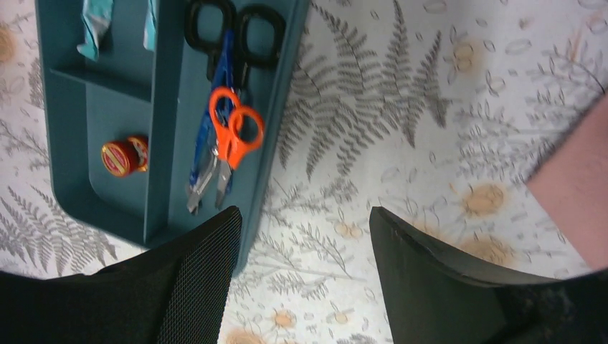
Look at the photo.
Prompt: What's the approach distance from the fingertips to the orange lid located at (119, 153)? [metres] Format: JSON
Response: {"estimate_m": 0.065}

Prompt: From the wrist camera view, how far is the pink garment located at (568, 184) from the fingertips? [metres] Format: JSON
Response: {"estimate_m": 0.137}

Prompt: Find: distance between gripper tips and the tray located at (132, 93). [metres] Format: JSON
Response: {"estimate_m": 0.135}

